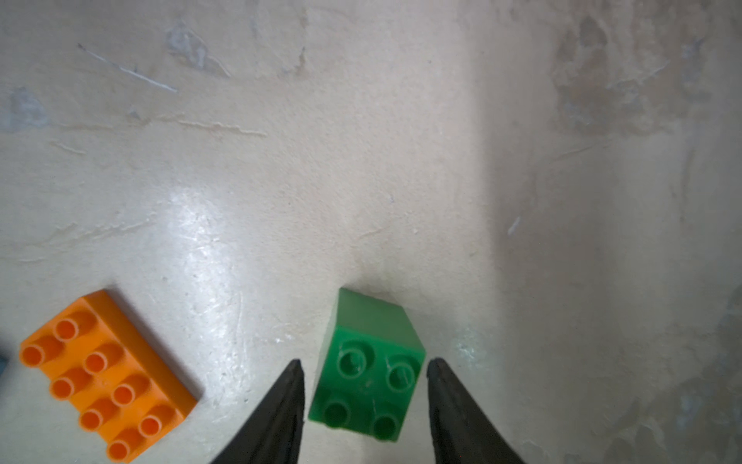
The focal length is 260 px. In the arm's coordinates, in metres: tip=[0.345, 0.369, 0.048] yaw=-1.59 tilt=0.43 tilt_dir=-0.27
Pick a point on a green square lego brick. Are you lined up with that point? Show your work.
Green square lego brick: at (375, 360)
Where the gripper would land: (368, 378)
Gap right in the image: about 0.001 m
Gap up in the image: about 0.012 m
Image right, in the arm's axes = (cos(yaw), sin(yaw)) = (cos(-1.59), sin(-1.59)) = (-0.019, -1.000)
Image up, in the arm's axes = (-sin(yaw), cos(yaw)) = (1.000, -0.019)
Move = gap right * image right + gap up * image up = 0.001 * (-0.019, -1.000) + 0.012 * (1.000, -0.019) = (0.012, -0.001) m
New position = tip + move = (0.345, 0.369) + (0.012, -0.001) = (0.357, 0.368) m
Length of the move = sqrt(0.012^2 + (-0.001)^2) = 0.012 m
Lined up (within 0.02 m)? 0.012 < 0.02, so yes
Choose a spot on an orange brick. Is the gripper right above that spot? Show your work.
Orange brick: at (104, 369)
Where the gripper would land: (368, 378)
Gap right in the image: about -0.104 m
Gap up in the image: about -0.003 m
Image right, in the arm's axes = (cos(yaw), sin(yaw)) = (cos(-1.59), sin(-1.59)) = (-0.019, -1.000)
Image up, in the arm's axes = (-sin(yaw), cos(yaw)) = (1.000, -0.019)
Move = gap right * image right + gap up * image up = -0.104 * (-0.019, -1.000) + (-0.003) * (1.000, -0.019) = (-0.001, 0.104) m
New position = tip + move = (0.345, 0.369) + (-0.001, 0.104) = (0.344, 0.473) m
Length of the move = sqrt((-0.001)^2 + 0.104^2) = 0.104 m
Lined up (within 0.02 m)? 0.104 >= 0.02, so no
